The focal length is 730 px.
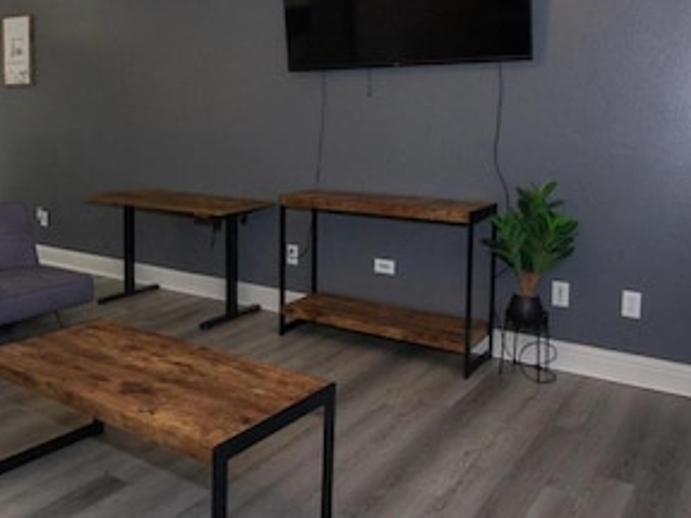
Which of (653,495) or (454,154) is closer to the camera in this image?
(653,495)

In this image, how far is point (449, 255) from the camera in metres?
3.99

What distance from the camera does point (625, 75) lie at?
11.3 feet

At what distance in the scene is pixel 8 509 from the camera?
7.49 feet

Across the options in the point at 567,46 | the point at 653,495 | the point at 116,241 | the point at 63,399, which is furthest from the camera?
the point at 116,241

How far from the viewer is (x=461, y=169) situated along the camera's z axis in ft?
12.7

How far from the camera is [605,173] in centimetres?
357

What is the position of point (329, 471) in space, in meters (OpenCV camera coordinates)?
(-0.06, 0.62, 2.26)

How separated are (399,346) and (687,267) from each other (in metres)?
1.39

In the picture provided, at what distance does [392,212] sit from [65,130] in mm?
3081

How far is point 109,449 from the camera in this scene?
2.72 metres

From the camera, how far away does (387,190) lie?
4.09 meters

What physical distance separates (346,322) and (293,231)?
868 mm

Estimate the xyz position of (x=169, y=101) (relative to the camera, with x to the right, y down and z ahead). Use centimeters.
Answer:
(-122, -108, 478)

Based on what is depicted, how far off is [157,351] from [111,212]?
3.08 meters

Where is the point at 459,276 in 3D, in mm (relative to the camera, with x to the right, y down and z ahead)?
(573, 77, 3993)

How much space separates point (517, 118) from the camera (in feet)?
12.2

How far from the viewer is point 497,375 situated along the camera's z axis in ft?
12.2

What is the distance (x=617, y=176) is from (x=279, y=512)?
220 centimetres

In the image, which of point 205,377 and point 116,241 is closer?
point 205,377

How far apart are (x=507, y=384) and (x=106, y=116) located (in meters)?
3.33

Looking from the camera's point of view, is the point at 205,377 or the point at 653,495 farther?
the point at 653,495

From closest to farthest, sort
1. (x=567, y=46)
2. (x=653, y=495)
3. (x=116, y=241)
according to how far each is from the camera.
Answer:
1. (x=653, y=495)
2. (x=567, y=46)
3. (x=116, y=241)
